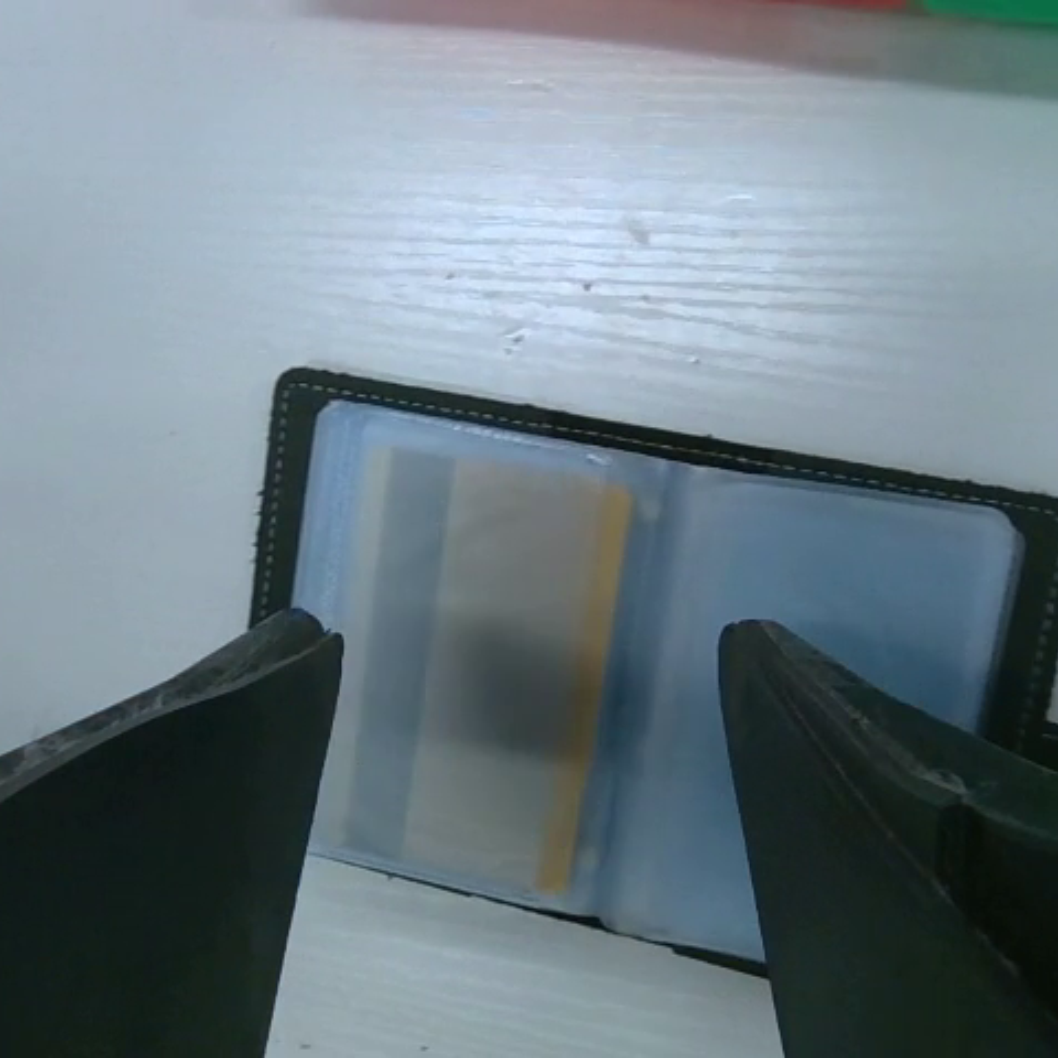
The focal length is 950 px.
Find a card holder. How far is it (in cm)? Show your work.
Position in the image: (532, 549)
Endpoints: (600, 917), (684, 437)
Size in the image = √((684 − 600)² + (917 − 437)²) = 487 px
Real size ≈ 9.9 cm
Distance = focal length × real size ÷ size in the image = 950 × 9.9 ÷ 487 = 19.3 cm
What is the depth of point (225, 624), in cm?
21.2
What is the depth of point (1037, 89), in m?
0.171
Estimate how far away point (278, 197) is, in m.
0.201
